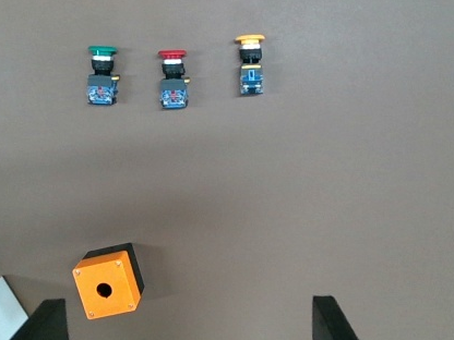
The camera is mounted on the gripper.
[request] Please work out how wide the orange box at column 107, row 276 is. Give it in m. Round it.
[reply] 0.09 m
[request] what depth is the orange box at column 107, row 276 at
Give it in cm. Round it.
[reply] 58 cm
